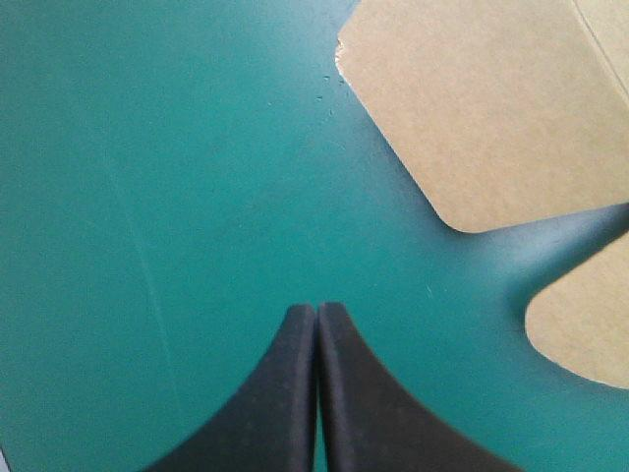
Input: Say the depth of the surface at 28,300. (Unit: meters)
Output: 0.38 m.
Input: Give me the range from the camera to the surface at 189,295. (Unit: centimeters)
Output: 34 cm.
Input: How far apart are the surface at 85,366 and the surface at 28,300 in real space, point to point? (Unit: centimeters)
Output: 7 cm.
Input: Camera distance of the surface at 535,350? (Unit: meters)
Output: 0.27 m.
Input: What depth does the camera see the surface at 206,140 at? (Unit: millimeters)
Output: 331 mm.
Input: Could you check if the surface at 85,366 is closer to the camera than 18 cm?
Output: No.
